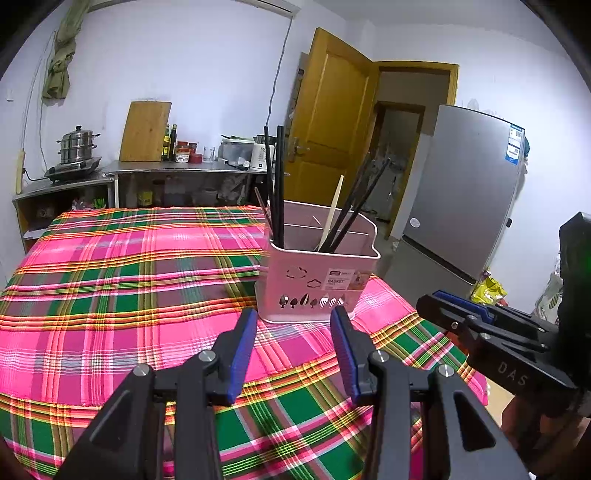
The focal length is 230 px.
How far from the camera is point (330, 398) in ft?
0.66

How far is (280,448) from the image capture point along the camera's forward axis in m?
0.14

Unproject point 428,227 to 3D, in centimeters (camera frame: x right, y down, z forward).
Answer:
(68.5, -13.2, 98.9)

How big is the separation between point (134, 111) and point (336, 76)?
1.51 meters

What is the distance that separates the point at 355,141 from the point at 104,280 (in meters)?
2.06

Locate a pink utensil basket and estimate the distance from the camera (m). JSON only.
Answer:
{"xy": [317, 273], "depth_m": 0.273}

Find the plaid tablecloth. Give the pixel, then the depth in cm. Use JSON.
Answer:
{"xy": [110, 288], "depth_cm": 25.7}

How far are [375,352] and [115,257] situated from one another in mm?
425

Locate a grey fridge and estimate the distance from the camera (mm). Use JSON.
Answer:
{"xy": [461, 191], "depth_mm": 812}

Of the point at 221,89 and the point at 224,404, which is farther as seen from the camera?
the point at 221,89

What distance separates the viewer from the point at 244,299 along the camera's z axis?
322 mm

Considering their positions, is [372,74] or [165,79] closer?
[165,79]

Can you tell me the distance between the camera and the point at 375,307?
35.7 cm

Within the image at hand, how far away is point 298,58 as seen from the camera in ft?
4.68

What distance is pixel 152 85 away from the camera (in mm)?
1019

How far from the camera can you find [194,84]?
3.883 feet

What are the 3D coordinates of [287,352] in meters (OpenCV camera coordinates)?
(-0.005, 0.115, 0.249)

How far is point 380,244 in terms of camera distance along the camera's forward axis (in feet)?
9.19

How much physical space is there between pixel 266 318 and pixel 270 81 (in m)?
1.89
